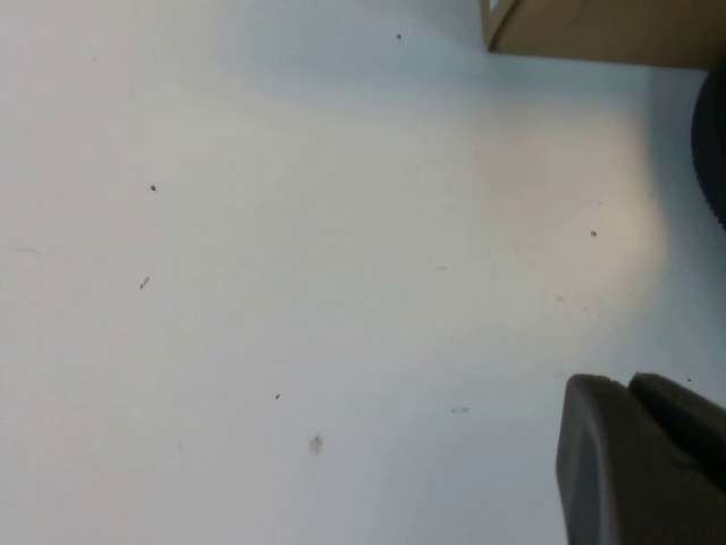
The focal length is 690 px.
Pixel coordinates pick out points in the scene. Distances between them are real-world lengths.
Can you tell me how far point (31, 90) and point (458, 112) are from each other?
23.4cm

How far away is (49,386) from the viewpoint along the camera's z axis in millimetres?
320

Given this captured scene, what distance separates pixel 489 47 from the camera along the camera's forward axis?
1.351 feet

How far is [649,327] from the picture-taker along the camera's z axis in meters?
0.384

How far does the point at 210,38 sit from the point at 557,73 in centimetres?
20.7

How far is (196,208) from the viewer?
0.362m

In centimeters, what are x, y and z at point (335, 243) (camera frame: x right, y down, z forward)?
(-1.3, -2.4, 36.9)

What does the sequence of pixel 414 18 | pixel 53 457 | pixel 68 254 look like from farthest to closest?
pixel 414 18 → pixel 68 254 → pixel 53 457

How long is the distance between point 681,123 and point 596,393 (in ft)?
1.262

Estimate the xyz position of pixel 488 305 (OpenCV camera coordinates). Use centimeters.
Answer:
(7.0, 1.0, 37.1)

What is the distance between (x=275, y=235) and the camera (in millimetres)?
365

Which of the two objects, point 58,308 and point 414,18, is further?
point 414,18

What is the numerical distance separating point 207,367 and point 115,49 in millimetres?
185

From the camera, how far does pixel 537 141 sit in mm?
406

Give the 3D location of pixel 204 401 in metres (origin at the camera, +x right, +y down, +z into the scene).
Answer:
(-0.074, 0.054, 0.328)

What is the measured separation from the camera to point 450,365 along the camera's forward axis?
35.7 cm

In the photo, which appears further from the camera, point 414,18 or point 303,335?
point 414,18

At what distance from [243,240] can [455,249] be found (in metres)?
0.115

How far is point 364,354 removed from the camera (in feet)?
1.150

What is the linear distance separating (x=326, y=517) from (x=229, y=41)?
10.35 inches

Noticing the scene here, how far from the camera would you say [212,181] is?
368 mm

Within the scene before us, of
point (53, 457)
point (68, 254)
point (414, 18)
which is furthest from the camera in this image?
point (414, 18)
